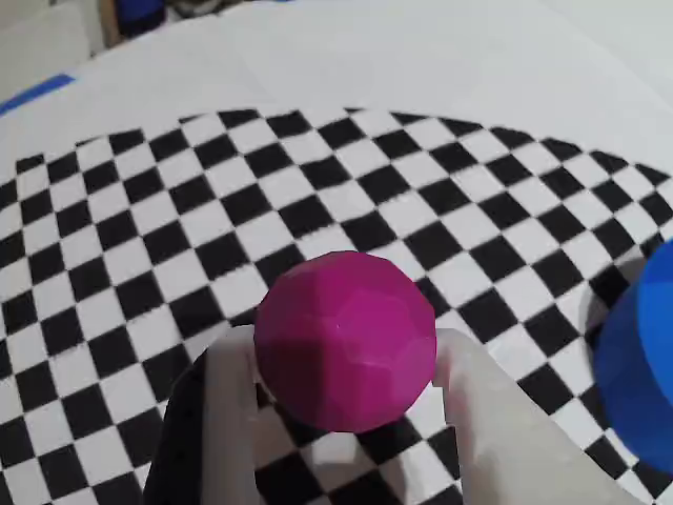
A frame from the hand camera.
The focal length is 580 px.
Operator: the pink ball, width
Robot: 36 mm
